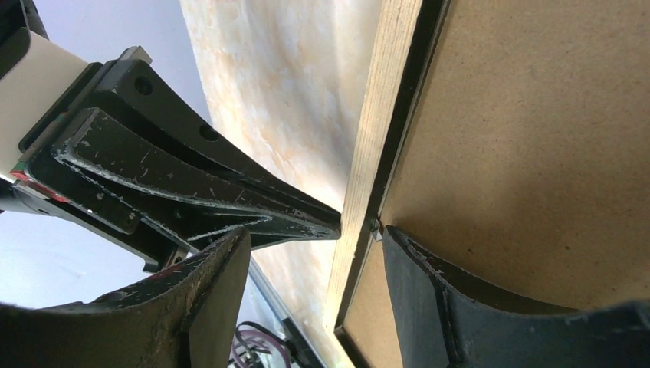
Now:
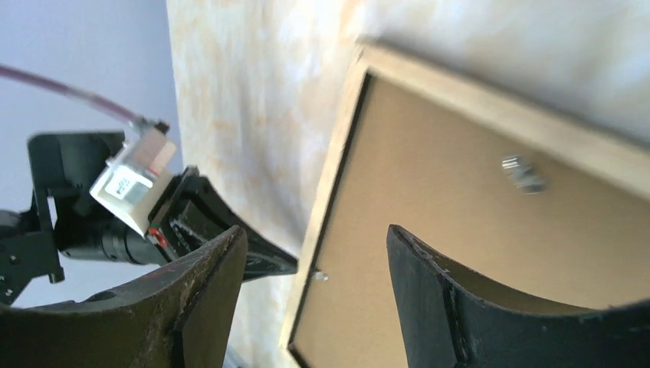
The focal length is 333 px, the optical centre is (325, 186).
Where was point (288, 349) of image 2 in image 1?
[335, 334]
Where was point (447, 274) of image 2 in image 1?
on the gripper
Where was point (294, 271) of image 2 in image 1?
[335, 235]
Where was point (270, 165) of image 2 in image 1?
[290, 42]
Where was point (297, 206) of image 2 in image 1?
[338, 114]
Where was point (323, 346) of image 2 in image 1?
[387, 348]
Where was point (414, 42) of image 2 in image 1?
out of view
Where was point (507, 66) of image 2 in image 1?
out of view
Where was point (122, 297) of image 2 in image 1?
on the gripper
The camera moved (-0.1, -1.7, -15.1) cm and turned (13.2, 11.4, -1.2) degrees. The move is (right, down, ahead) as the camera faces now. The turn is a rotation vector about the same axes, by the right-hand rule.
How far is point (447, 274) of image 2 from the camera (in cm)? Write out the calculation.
Match in image 1: it moves with the camera, so can't triangulate
Depth by eye ≈ 9.1 cm
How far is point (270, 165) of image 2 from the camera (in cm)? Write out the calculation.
Match in image 1: (290, 42)
Lens distortion: small
Corrected for the turn = (290, 42) rotated by (-13.2, -11.4, 1.2) degrees = (228, 121)
Parallax in y = 121 - 165 = -44 px
Pixels from centre = 121 - 186 = -65 px
Depth = (focal length · move down - pixels from centre · move ahead) / parallax = (333 · (-1.7) - (-65) · (-15.1)) / (-44) = (-566.1 - 981.5) / (-44) = -1547.6 / (-44) = 35.2 cm
